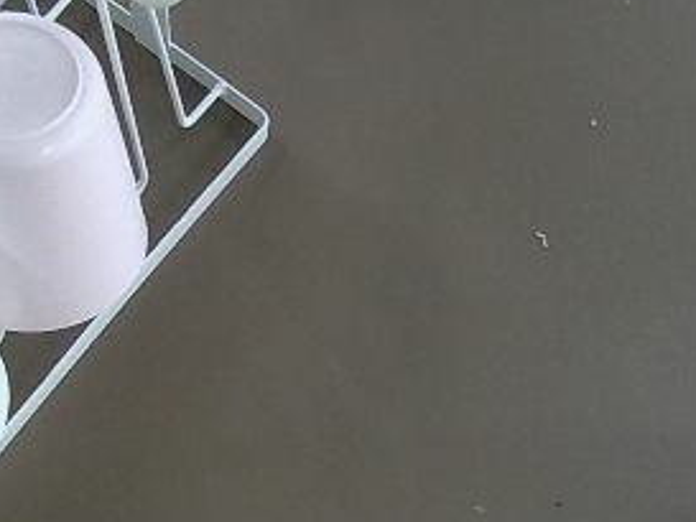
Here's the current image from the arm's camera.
Query: Who's farther from the camera here, the spot at x=493, y=77 or the spot at x=11, y=507?
A: the spot at x=11, y=507
B: the spot at x=493, y=77
Result: B
Query: What depth would a depth sensor at the camera report for the spot at x=398, y=151?
A: 1427 mm
B: 529 mm
C: 868 mm
Result: B
Query: From the camera, how far is the spot at x=161, y=306?
A: 1235 mm
B: 777 mm
C: 488 mm
D: 307 mm
Result: C
Query: Give me the direct distance from the spot at x=493, y=77 to the spot at x=161, y=306.
A: 185 mm
B: 303 mm
Result: A
Query: The spot at x=681, y=204 — depth?
A: 1167 mm
B: 792 mm
C: 537 mm
Result: C
Query: I'm checking: the spot at x=386, y=138 further than 900 mm from the camera?
A: Yes
B: No
Result: B
Query: How distant is the spot at x=694, y=230 from the spot at x=386, y=138?
A: 77 mm
B: 143 mm
C: 22 mm
D: 41 mm
Result: B
Query: Range to the spot at x=694, y=230?
A: 533 mm
B: 313 mm
Result: A
